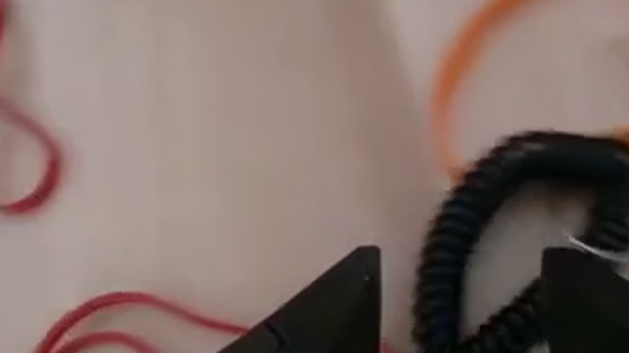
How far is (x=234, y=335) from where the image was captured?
13.2cm

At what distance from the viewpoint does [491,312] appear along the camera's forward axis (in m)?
0.12

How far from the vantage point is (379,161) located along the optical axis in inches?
5.32

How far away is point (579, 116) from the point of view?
124 millimetres

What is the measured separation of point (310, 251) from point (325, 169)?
0.74 inches

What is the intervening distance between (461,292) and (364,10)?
0.07 meters

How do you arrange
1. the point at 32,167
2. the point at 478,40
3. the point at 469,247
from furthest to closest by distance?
the point at 32,167
the point at 478,40
the point at 469,247

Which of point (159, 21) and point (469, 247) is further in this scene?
point (159, 21)

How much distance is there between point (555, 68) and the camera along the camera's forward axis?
0.13 meters

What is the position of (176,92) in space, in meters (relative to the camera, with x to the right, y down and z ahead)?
(-0.034, -0.021, 0.157)

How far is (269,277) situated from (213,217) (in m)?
0.02

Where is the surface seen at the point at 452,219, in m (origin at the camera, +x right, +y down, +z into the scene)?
(0.027, 0.008, 0.116)

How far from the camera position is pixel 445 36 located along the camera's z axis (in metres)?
0.14

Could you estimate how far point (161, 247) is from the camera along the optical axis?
14.4 centimetres

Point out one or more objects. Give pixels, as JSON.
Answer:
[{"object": "black coiled band", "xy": [527, 253]}]

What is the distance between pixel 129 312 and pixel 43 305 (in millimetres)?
22

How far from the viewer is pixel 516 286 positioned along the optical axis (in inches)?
4.63

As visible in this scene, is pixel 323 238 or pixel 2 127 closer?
pixel 323 238
